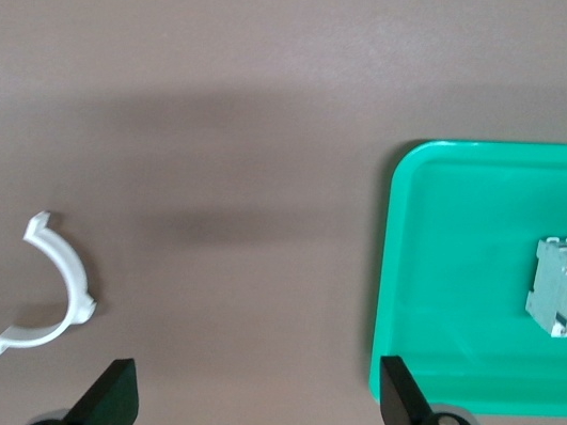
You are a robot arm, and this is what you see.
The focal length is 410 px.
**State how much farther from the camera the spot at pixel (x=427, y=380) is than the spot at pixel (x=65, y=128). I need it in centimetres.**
6.4 cm

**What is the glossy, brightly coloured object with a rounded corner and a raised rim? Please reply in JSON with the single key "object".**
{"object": "green tray"}

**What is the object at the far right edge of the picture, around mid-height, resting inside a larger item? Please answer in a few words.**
A light grey, boxy device, likely a circuit breaker.

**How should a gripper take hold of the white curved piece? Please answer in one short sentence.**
It should close its fingers gently across the narrow width of the curved band.

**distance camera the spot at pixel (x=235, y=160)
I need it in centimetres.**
35.5 cm

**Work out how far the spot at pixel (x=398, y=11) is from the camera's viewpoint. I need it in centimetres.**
31.9 cm

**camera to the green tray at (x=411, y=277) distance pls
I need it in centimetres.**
38.6 cm

